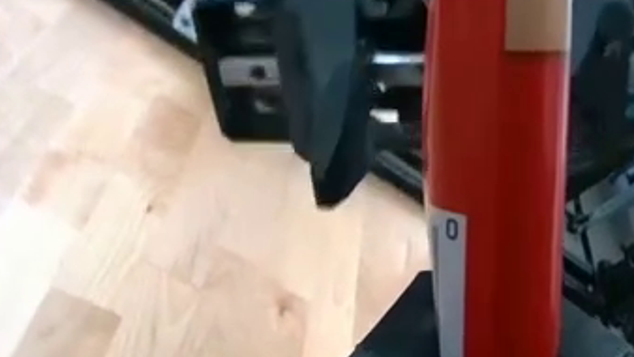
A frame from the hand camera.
Question: Tell me the distance between the camera and the point at (368, 53).
[A] 35.2 cm [B] 61.5 cm [C] 20.1 cm [D] 11.5 cm
Answer: [C] 20.1 cm

Question: what is distance of the point at (220, 337) to the camera
[A] 46.4 cm [B] 73.6 cm
Answer: [A] 46.4 cm

Question: What's the camera depth reading for the point at (361, 17)?
[A] 28.0 cm [B] 19.6 cm [C] 13.7 cm
Answer: [B] 19.6 cm

Question: I'd like to know the distance between the point at (220, 337) and the point at (368, 53).
[A] 31.9 cm [B] 66.6 cm
Answer: [A] 31.9 cm

Question: Tell me the distance between the camera and the point at (477, 117).
[A] 3.2 cm [B] 6.5 cm [C] 4.5 cm
Answer: [B] 6.5 cm

Question: I want the one farther from the camera, the point at (595, 128) or the point at (12, 47).
[A] the point at (12, 47) [B] the point at (595, 128)
Answer: [A] the point at (12, 47)

Question: What is the distance between the camera and the point at (47, 76)?
[A] 10.7 cm [B] 30.3 cm [C] 51.1 cm [D] 18.0 cm
Answer: [C] 51.1 cm

